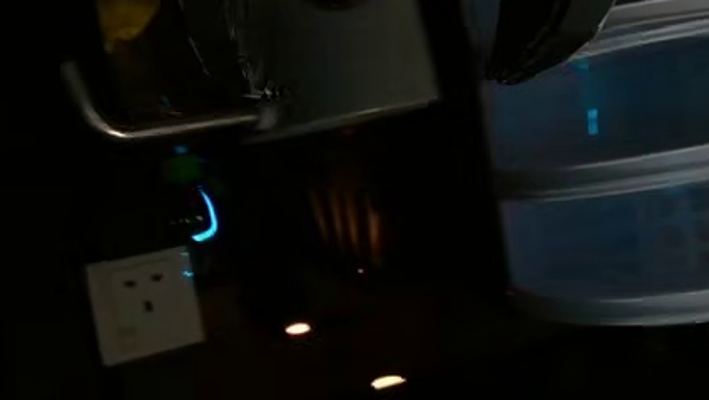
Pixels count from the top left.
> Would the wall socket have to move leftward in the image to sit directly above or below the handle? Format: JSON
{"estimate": "no"}
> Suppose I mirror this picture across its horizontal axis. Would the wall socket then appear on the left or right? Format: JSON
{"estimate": "left"}
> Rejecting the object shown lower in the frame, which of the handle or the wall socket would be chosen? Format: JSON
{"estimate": "the handle"}
